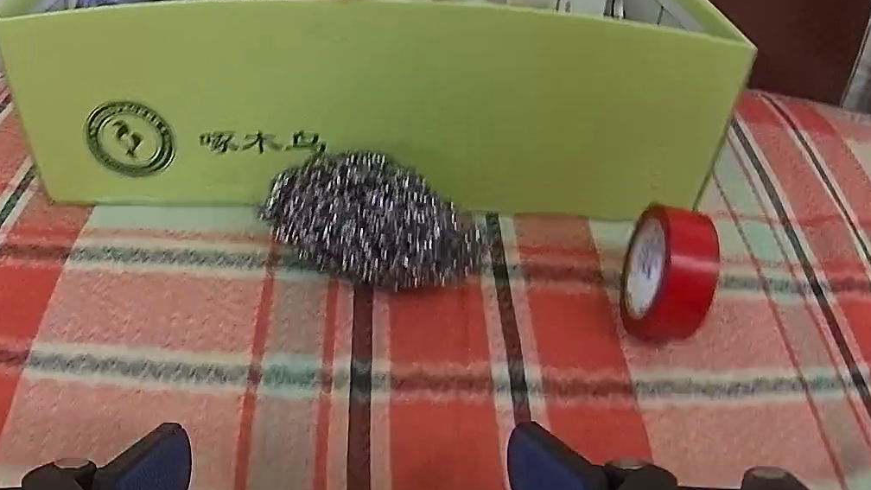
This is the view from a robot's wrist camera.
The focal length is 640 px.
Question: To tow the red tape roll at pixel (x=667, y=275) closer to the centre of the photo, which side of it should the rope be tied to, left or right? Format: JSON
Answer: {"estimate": "left"}

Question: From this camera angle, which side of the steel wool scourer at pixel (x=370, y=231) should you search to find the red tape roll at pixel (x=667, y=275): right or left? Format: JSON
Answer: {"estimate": "right"}

